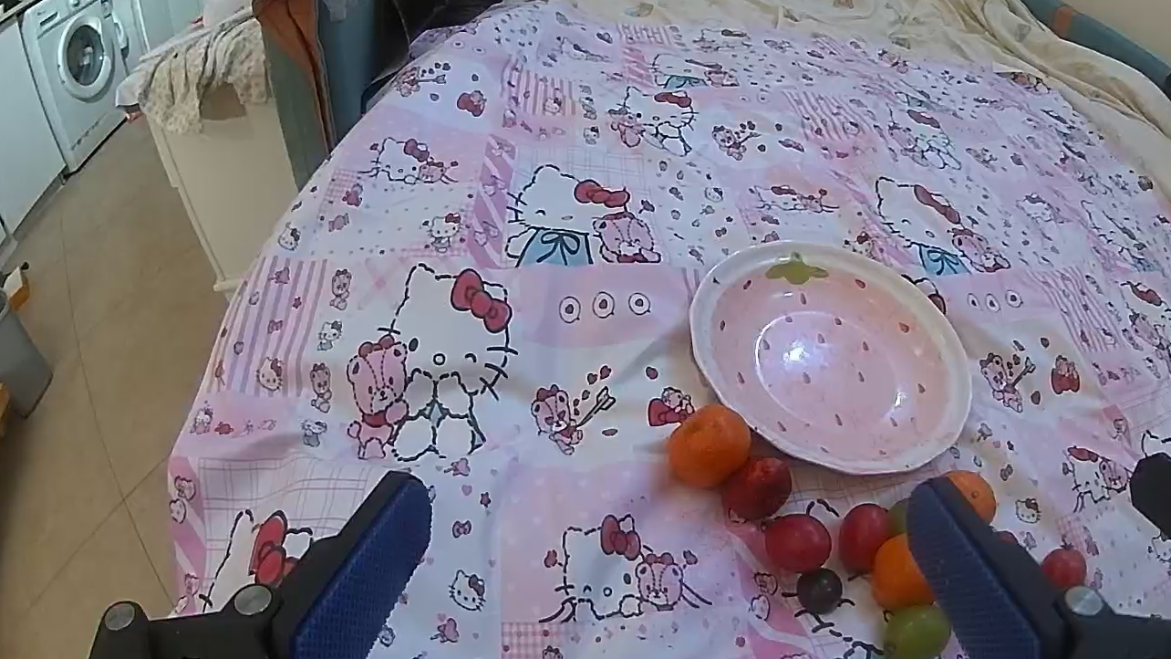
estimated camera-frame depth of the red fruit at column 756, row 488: 0.272 m
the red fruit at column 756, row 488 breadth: 0.038 m
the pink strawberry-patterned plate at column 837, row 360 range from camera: 0.379 m
